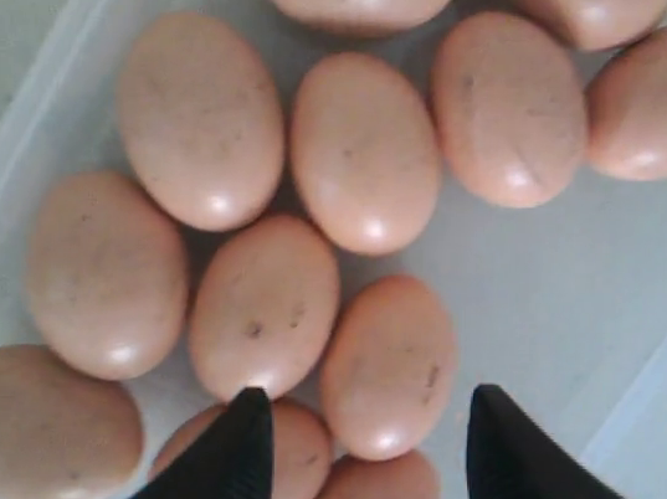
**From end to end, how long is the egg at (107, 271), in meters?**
0.056

